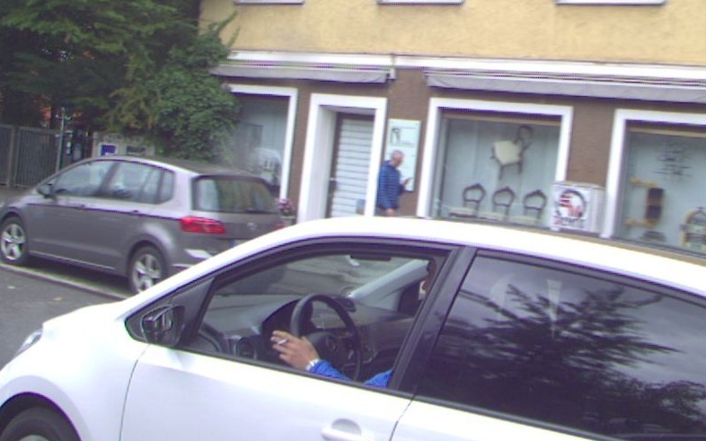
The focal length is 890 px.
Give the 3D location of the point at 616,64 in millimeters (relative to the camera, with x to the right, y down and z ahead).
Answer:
(4139, -2357, 13542)

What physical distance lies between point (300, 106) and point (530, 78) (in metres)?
4.91

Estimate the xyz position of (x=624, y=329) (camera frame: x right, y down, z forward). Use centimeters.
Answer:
(71, 27, 225)

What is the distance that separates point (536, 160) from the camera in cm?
1517

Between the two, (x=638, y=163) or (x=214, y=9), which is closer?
(x=638, y=163)

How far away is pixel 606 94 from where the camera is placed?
13522 millimetres

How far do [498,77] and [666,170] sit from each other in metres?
3.12

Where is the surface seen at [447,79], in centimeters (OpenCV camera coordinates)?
(165, -234, 1518)

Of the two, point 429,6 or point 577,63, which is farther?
point 429,6

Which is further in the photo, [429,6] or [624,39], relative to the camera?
[429,6]

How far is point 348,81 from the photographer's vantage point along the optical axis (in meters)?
16.4

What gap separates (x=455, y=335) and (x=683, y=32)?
10817mm

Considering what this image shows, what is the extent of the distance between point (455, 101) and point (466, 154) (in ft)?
3.51

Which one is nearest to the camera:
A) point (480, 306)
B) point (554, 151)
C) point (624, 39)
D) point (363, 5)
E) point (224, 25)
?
point (480, 306)

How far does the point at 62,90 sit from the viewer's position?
63.6 feet

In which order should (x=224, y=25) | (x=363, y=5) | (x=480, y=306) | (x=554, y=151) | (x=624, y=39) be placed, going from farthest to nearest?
(x=224, y=25)
(x=363, y=5)
(x=554, y=151)
(x=624, y=39)
(x=480, y=306)

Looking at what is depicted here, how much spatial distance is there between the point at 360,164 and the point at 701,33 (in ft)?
22.3

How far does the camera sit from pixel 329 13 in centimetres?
1693

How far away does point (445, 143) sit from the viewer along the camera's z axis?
1592 centimetres

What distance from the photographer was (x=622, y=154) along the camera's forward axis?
13.6 metres

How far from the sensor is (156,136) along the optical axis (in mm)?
18633

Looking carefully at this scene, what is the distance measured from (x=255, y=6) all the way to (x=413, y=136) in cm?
466

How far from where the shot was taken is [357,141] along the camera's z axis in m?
17.2
